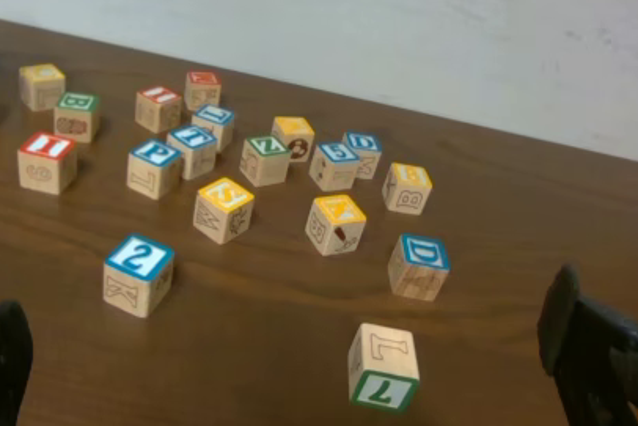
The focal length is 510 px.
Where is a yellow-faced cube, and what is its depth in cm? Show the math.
Pixel: (223, 208)
Opposite edges: (206, 235), (239, 185)
Size in the image = √((239 − 206)² + (235 − 185)²) = 60 px
Physical size ≈ 4.2 cm
Distance = focal length × physical size / size in the image = 510 × 4.2 / 60 = 35.7 cm
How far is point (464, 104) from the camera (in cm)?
61.3
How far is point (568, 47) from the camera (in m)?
0.573
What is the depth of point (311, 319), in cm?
31.8
